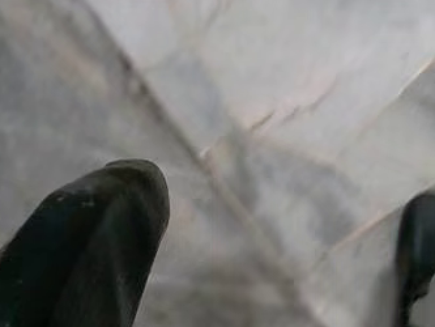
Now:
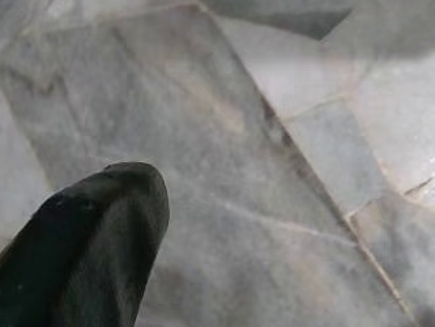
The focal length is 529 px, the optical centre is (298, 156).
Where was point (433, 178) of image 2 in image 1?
[274, 112]
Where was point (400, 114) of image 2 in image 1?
[243, 56]
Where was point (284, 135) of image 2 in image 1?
[141, 85]
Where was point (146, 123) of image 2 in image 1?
[19, 84]
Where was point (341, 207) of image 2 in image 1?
[195, 146]
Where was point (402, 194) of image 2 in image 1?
[248, 129]
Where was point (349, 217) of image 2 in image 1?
[203, 155]
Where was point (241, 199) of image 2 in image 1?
[107, 147]
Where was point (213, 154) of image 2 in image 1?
[80, 108]
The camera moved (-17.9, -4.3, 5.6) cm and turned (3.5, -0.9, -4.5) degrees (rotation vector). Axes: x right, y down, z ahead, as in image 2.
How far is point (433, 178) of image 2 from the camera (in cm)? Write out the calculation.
Same point in image 1: (274, 112)
Lens distortion: small
With the camera's turn undone = (274, 112) rotated by (-3.5, 0.9, 4.5) degrees = (285, 143)
Shift in x = 285 - 433 = -148 px
Pixels from centre = 285 - 298 = -13 px
Depth = (focal length × move right - pixels from centre × move ahead) / shift = (529 × (-17.9) - (-13) × 5.6) / (-148) = (-9469.1 - (-72.8)) / (-148) = -9396.3 / (-148) = 63.5 cm
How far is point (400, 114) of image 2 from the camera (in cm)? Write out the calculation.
Same point in image 1: (243, 56)
Lens distortion: small
With the camera's turn undone = (243, 56) rotated by (-3.5, 0.9, 4.5) degrees = (259, 86)
Shift in x = 259 - 400 = -141 px
Pixels from centre = 259 - 298 = -39 px
Depth = (focal length × move right - pixels from centre × move ahead) / shift = (529 × (-17.9) - (-39) × 5.6) / (-141) = (-9469.1 - (-218.4)) / (-141) = -9250.7 / (-141) = 65.6 cm
